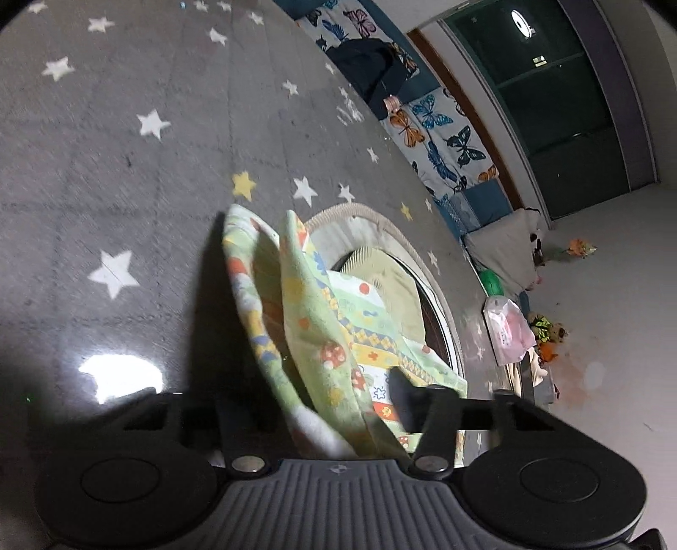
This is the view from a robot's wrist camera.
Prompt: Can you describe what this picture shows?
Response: A gripper is close to a light green patterned cloth bunched up by a round basket-like object on a grey star-printed surface, with butterfly-print fabric and a dark door in the background.

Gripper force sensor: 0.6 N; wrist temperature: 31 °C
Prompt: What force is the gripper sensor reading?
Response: The gripper force sensor reads 0.6 N.

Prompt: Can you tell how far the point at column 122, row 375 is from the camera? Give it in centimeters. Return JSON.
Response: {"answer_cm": 10.7}

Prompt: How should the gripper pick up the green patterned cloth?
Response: Pinch a raised fold of the cloth gently and lift it slowly so it doesn't drag other things along.

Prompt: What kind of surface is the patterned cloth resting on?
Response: A grey surface printed with stars

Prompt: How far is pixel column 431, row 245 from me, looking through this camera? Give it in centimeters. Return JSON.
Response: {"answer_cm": 42.5}

